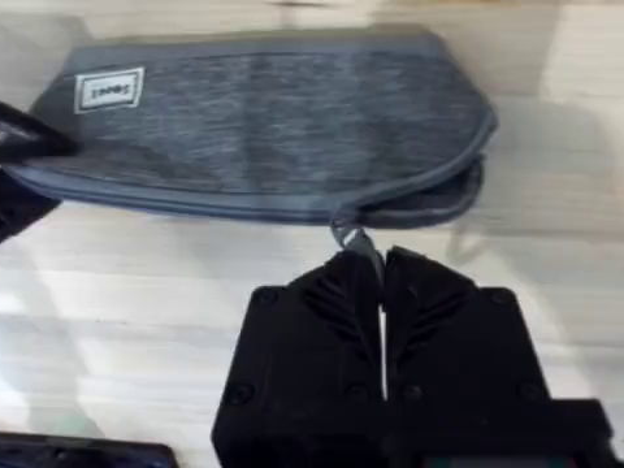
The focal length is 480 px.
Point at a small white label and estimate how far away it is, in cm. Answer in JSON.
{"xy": [108, 90], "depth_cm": 23.4}
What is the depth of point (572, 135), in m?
0.269
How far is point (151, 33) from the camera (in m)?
0.261
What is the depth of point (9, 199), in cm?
22.8
